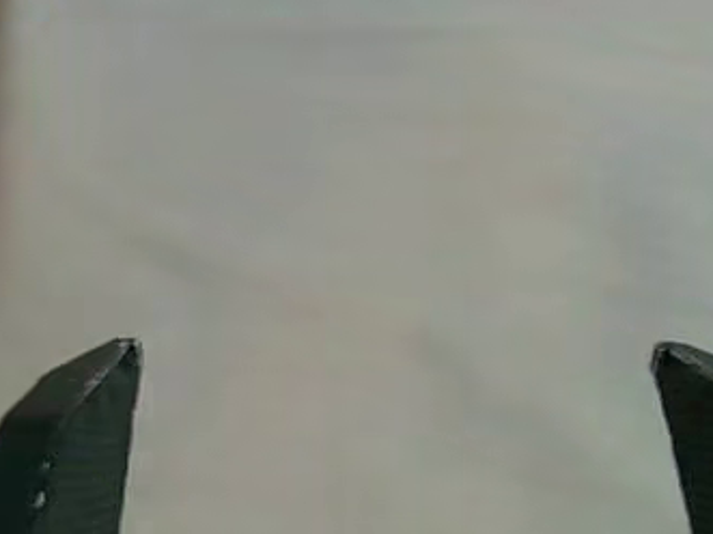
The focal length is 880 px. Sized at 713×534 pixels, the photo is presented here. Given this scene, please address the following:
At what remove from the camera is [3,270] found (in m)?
0.257

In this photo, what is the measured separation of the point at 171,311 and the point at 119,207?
4.7 centimetres

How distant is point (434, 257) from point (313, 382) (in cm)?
6.7

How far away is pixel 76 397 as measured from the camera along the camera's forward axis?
89mm

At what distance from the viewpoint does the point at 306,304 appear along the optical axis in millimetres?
275

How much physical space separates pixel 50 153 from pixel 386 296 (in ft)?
0.408

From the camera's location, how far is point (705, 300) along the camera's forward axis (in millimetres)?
306

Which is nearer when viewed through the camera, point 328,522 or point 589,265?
point 328,522

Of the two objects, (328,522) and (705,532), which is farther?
(328,522)

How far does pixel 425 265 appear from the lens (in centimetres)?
29.2

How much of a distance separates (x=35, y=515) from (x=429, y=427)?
0.184m

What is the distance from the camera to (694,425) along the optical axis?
0.102 metres

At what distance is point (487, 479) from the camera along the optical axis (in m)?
0.240

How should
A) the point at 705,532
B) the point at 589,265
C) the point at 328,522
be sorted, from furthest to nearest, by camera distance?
the point at 589,265, the point at 328,522, the point at 705,532

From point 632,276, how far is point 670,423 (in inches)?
8.13

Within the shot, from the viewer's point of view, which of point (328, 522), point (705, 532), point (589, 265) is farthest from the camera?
point (589, 265)

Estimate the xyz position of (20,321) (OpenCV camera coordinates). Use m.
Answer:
(-0.095, 0.015, 0.243)

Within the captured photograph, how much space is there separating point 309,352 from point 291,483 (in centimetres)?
4.7

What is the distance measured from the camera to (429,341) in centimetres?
27.2

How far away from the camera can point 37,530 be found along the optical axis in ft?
0.242

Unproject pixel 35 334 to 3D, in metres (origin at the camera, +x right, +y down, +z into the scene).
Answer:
(-0.090, 0.019, 0.241)

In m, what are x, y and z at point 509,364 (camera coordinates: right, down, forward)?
(0.047, 0.030, 0.272)
